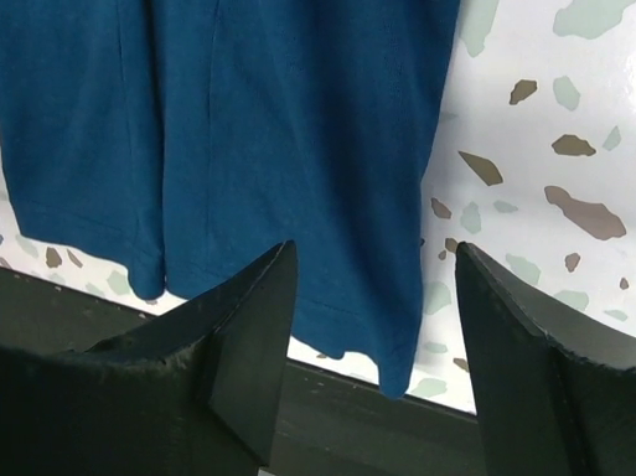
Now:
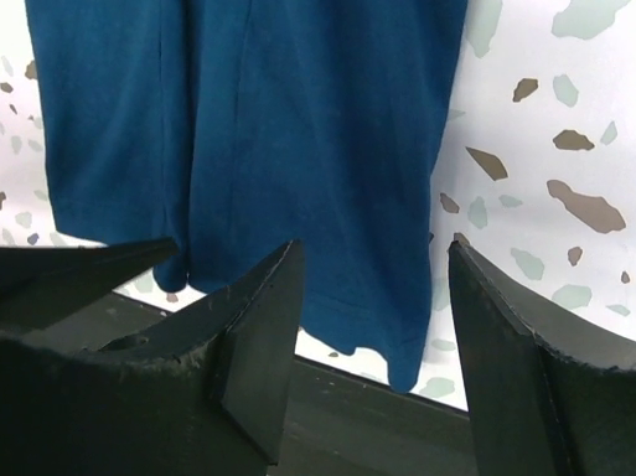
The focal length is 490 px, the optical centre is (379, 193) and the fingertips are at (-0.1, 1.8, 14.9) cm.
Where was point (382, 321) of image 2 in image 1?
[372, 326]
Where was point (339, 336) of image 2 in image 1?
[327, 341]
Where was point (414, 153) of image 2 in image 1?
[403, 160]
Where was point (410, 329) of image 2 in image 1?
[402, 333]
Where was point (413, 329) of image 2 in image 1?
[404, 333]
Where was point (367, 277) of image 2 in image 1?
[355, 283]
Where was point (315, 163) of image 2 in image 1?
[296, 167]
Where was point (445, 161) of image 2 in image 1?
[436, 166]
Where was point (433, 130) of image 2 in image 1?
[424, 134]
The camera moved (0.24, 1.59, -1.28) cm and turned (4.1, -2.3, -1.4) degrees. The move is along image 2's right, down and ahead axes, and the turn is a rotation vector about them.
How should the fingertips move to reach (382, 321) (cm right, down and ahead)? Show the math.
Match in image 1: (372, 326)
Lens distortion: small
Without the rotation = (372, 326) rotated by (-4.1, 2.3, 1.4) degrees = (388, 365)
Shift in y = 365 − 321 = 44 px
Pixels from centre = 365 − 193 = 172 px
Depth = (focal length × move down − pixels from centre × move ahead) ÷ shift = (490 × 1.59 − 172 × (-1.28)) ÷ 44 = (779.1 − (-220.16)) ÷ 44 = 999.26 ÷ 44 = 22.7 cm
Right of the camera = (x − centre x) × depth ÷ focal length = (382 − 379) × 22.7 ÷ 490 = 0.1 cm
Down from the camera = (y − centre y) × depth ÷ focal length = (321 − 193) × 22.7 ÷ 490 = 5.9 cm
Offset = (right, down, depth) − fingertips = (0.1, 5.9, 22.7) − (-0.1, 1.8, 14.9) = (0.2, 4.1, 7.8) cm
Between the fingers? no
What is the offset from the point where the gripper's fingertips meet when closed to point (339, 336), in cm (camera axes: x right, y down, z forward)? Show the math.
Match in image 1: (327, 341)
Lens distortion: small
Without the rotation = (327, 341) rotated by (-4.1, 2.3, 1.4) degrees = (342, 378)
Shift in y = 378 − 336 = 42 px
Pixels from centre = 378 − 193 = 185 px
Depth = (focal length × move down − pixels from centre × move ahead) ÷ shift = (490 × 1.59 − 185 × (-1.28)) ÷ 42 = (779.1 − (-236.8)) ÷ 42 = 1015.9 ÷ 42 = 24.2 cm
Right of the camera = (x − centre x) × depth ÷ focal length = (339 − 379) × 24.2 ÷ 490 = -2.0 cm
Down from the camera = (y − centre y) × depth ÷ focal length = (336 − 193) × 24.2 ÷ 490 = 7.1 cm
Offset = (right, down, depth) − fingertips = (-2.0, 7.1, 24.2) − (-0.1, 1.8, 14.9) = (-1.9, 5.3, 9.3) cm
Between the fingers? no
